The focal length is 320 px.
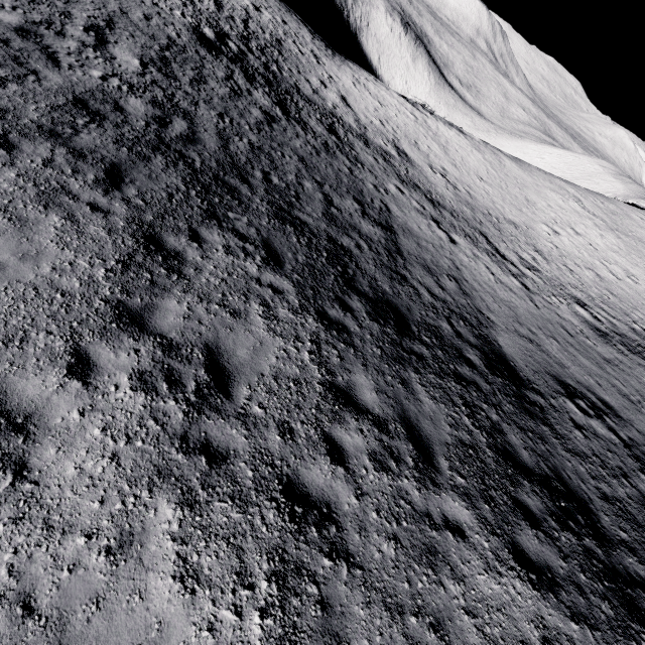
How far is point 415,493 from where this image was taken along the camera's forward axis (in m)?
5.57

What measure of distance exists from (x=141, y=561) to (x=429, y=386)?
6428 millimetres

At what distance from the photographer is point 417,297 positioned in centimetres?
1120

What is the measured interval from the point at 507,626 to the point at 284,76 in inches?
1063

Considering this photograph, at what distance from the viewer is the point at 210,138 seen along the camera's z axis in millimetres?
11562

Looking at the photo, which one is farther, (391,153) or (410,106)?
(410,106)

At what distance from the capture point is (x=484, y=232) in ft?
70.3

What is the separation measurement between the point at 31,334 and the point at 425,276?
11.8 m

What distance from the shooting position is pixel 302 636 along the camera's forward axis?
3625mm

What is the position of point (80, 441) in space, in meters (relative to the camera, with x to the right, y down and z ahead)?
(-3.07, 1.51, 4.09)

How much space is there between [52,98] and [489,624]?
14.6m

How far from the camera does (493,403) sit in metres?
8.47

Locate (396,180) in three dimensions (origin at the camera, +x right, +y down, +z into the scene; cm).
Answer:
(468, -895, 2038)

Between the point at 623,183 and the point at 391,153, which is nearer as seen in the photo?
the point at 391,153

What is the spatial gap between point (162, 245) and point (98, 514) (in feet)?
17.3

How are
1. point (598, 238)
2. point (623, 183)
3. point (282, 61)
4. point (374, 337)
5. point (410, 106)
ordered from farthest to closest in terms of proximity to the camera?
point (623, 183)
point (410, 106)
point (598, 238)
point (282, 61)
point (374, 337)

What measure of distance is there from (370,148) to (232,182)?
48.5ft

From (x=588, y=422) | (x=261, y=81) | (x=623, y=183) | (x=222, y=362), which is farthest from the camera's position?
(x=623, y=183)

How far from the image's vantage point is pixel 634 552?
261 inches

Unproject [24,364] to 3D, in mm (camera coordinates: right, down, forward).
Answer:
(-4065, 571, 4402)

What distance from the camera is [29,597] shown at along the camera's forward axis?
3.08 m

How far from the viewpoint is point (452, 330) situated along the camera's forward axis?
1061cm

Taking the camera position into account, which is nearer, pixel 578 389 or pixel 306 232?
pixel 306 232
